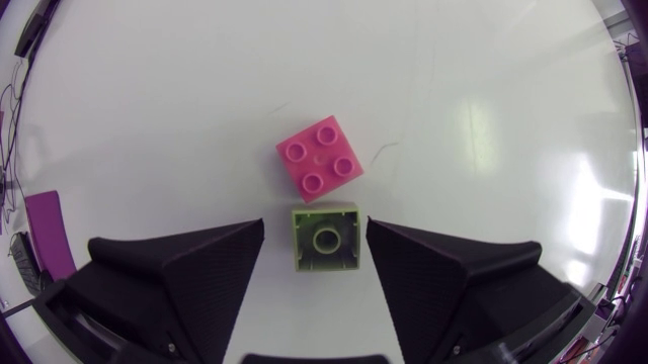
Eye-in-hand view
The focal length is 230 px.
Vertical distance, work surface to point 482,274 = 9 centimeters
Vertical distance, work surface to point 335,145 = 2 centimeters
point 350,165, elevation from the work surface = 2 centimeters
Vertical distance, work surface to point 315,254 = 2 centimeters
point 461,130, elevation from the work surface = 0 centimeters
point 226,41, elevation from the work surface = 0 centimeters
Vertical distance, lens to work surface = 13 centimeters
